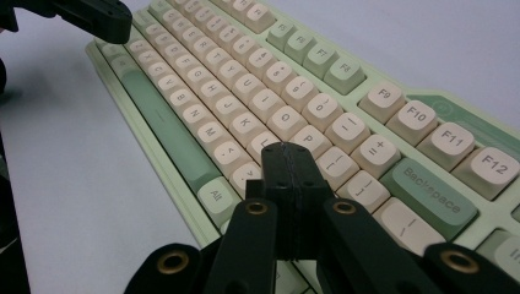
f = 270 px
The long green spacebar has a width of 18 mm.
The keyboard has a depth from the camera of 177 mm.
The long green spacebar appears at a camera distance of 147 mm.
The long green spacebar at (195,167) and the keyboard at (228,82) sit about 63 mm from each other.
